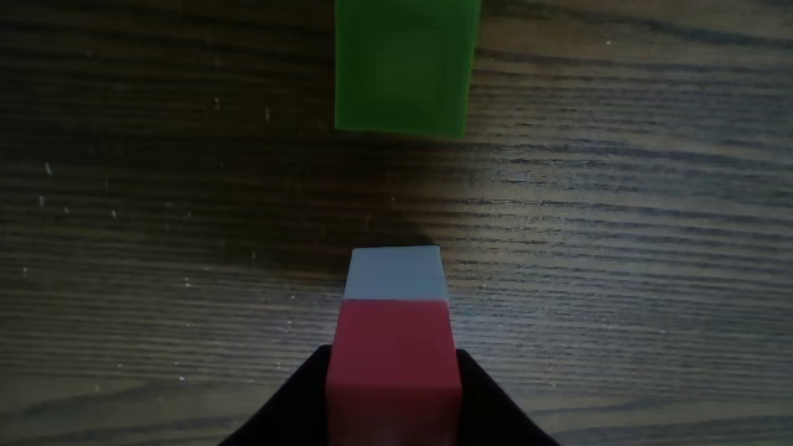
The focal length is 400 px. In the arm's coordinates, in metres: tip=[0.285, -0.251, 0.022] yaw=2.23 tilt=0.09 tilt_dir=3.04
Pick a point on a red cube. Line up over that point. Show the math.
Red cube: at (393, 353)
Spot straight below the gripper: (388, 372)
Offset right in the image ~ 0.002 m
Offset up in the image ~ 0.015 m
Image right, in the arm's axes = (cos(yaw), sin(yaw)) = (cos(2.23), sin(2.23)) = (-0.612, 0.790)
Image up, in the arm's axes = (-sin(yaw), cos(yaw)) = (-0.790, -0.612)
Move = offset right * image right + offset up * image up = 0.002 * (-0.612, 0.790) + 0.015 * (-0.790, -0.612) = (-0.013, -0.008) m
New position = tip + move = (0.285, -0.251) + (-0.013, -0.008) = (0.272, -0.259) m
Length of the move = sqrt((-0.013)**2 + (-0.008)**2) = 0.015 m
Lined up already (within 0.02 m)? 0.015 < 0.02, so yes
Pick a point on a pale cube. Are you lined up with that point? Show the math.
Pale cube: at (394, 273)
Spot straight below the gripper: (388, 372)
Offset right in the image ~ 0.002 m
Offset up in the image ~ 0.016 m
Image right, in the arm's axes = (cos(yaw), sin(yaw)) = (cos(2.23), sin(2.23)) = (-0.612, 0.790)
Image up, in the arm's axes = (-sin(yaw), cos(yaw)) = (-0.790, -0.612)
Move = offset right * image right + offset up * image up = 0.002 * (-0.612, 0.790) + 0.016 * (-0.790, -0.612) = (-0.014, -0.008) m
New position = tip + move = (0.285, -0.251) + (-0.014, -0.008) = (0.271, -0.259) m
Length of the move = sqrt((-0.014)**2 + (-0.008)**2) = 0.016 m
Lined up (within 0.02 m)? 0.016 < 0.02, so yes
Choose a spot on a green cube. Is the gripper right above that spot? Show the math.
Green cube: at (403, 62)
Spot straight below the gripper: (388, 372)
Offset right in the image ~ 0.004 m
Offset up in the image ~ 0.069 m
Image right, in the arm's axes = (cos(yaw), sin(yaw)) = (cos(2.23), sin(2.23)) = (-0.612, 0.790)
Image up, in the arm's axes = (-sin(yaw), cos(yaw)) = (-0.790, -0.612)
Move = offset right * image right + offset up * image up = 0.004 * (-0.612, 0.790) + 0.069 * (-0.790, -0.612) = (-0.057, -0.039) m
New position = tip + move = (0.285, -0.251) + (-0.057, -0.039) = (0.228, -0.290) m
Length of the move = sqrt((-0.057)**2 + (-0.039)**2) = 0.069 m
Lined up (within 0.02 m)? 0.069 >= 0.02, so no
